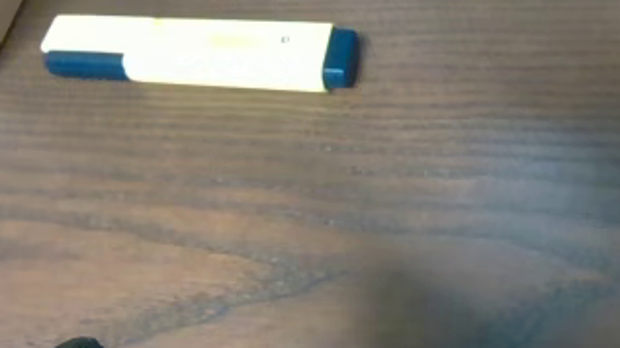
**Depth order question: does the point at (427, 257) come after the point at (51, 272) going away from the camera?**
no

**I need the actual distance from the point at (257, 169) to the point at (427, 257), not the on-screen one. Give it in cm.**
~6.6 cm

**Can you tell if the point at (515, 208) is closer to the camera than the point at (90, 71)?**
yes

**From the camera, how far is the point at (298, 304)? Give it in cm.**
~19.6 cm

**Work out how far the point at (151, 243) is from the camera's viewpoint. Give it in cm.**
~21.8 cm

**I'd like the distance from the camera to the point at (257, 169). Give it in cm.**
~22.1 cm

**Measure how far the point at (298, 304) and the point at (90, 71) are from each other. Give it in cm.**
~12.2 cm

